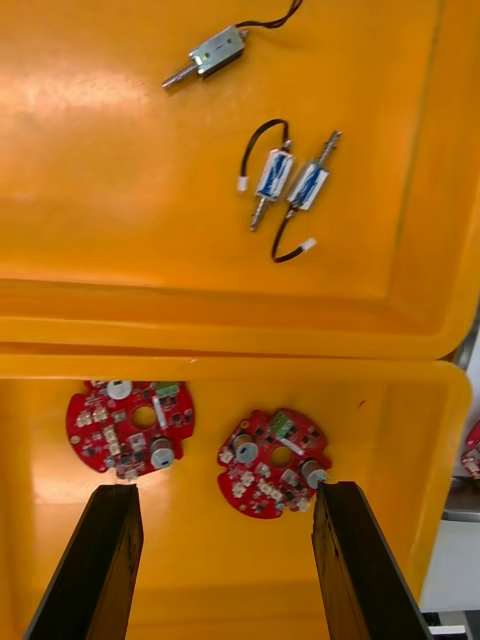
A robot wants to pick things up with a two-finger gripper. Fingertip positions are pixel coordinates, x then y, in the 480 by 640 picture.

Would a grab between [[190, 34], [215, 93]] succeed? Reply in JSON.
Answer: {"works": true}

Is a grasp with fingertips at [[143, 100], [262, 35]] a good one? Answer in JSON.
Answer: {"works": true}

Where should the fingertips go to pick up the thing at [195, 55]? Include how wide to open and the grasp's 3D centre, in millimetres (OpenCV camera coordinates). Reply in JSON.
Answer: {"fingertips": [[186, 36], [217, 95]], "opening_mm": 36, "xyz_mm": [-17, -147, 234]}

